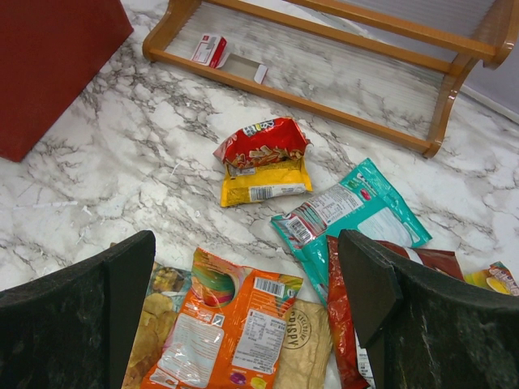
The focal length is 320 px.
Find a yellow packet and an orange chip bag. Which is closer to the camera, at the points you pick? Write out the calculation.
Yellow packet: at (258, 184), depth: about 42.8 cm
Orange chip bag: at (224, 342), depth: about 33.3 cm
Compare the depths: 33.3 < 42.8
Answer: orange chip bag
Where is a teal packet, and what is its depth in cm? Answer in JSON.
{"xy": [365, 204], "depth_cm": 41.2}
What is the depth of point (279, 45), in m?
0.571
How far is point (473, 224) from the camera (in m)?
0.433
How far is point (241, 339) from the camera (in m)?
0.339
